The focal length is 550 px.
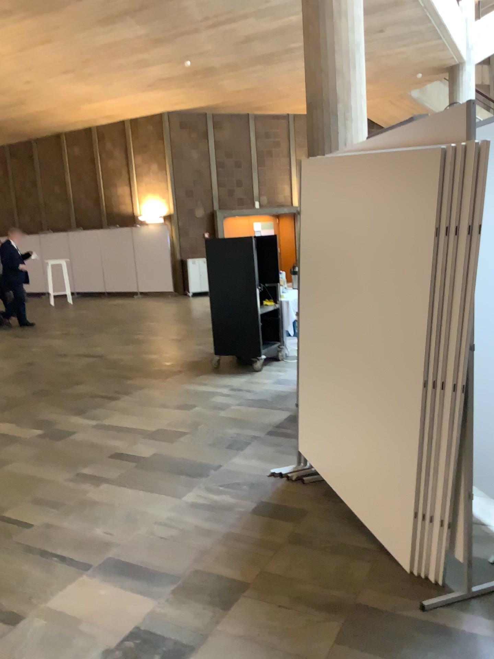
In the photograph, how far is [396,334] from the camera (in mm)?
2324

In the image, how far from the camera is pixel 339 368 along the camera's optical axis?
2.85 metres

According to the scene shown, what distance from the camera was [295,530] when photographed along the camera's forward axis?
111 inches

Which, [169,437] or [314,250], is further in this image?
[169,437]

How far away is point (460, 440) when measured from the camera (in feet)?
7.07

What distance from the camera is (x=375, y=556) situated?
2.54m

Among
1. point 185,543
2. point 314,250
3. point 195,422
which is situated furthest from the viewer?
point 195,422

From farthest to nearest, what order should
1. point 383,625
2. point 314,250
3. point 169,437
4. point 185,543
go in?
point 169,437 → point 314,250 → point 185,543 → point 383,625

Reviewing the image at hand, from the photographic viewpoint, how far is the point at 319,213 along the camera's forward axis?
286 cm

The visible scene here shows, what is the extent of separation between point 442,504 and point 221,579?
1027 millimetres

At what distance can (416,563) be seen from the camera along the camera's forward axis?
7.77 ft

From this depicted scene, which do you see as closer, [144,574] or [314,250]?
[144,574]

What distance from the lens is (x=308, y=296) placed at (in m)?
3.09

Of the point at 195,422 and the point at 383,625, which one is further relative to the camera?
the point at 195,422

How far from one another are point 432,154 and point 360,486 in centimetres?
163

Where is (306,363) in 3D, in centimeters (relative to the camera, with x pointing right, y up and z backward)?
(34, -21, -322)

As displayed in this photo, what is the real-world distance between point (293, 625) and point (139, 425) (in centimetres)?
267

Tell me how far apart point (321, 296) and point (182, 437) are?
184 cm

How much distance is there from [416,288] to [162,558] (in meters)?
1.74

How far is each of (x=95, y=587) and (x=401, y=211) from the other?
2.11 m

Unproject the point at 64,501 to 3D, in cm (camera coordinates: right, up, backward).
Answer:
(-111, -105, -330)

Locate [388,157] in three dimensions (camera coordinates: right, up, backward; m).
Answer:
(0.57, 0.70, -2.23)

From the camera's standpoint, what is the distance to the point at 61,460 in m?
3.92
